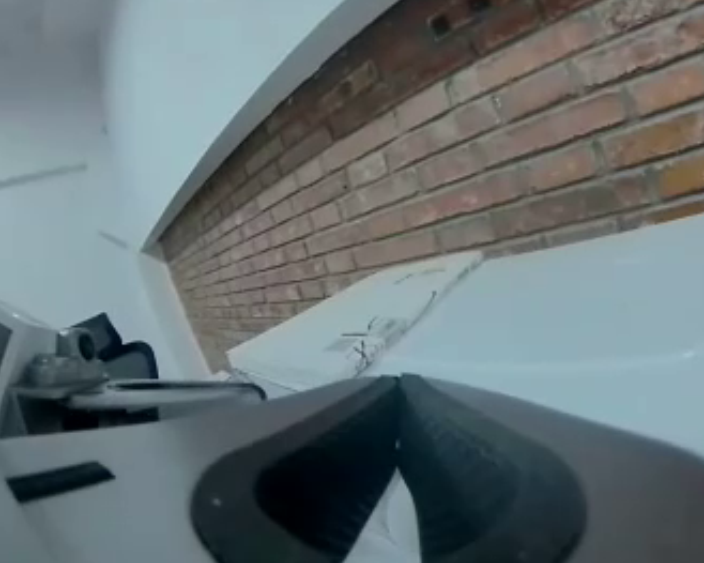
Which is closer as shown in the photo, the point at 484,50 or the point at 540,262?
the point at 540,262

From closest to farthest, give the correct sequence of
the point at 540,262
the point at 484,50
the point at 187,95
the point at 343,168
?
the point at 540,262 < the point at 484,50 < the point at 343,168 < the point at 187,95

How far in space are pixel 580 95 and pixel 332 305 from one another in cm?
43.8

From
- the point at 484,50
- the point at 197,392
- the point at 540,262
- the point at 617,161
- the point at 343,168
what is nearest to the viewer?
the point at 197,392

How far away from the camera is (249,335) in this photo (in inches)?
58.66

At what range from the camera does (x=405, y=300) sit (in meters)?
0.308

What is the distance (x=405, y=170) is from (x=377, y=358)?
1.441ft

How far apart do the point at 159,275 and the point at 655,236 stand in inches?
103.35

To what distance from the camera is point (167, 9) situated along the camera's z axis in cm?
80.6

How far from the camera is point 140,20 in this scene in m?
1.028

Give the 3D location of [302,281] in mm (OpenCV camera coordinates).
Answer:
(-147, 1, 983)

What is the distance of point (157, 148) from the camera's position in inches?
46.31

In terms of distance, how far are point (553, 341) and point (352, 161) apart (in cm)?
59.5

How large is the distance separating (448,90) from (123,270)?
8.132ft

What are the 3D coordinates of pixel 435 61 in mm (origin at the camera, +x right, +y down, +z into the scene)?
(131, -367, 450)

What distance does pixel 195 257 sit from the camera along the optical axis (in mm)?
1663

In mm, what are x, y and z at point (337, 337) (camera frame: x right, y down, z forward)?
(-13, 47, 280)

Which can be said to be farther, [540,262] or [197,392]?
[540,262]

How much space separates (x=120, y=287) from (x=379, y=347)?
2.529 meters

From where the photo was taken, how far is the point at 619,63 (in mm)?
270

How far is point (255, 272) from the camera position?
47.11 inches

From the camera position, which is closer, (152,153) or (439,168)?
(439,168)

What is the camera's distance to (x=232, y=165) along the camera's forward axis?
104.9 cm
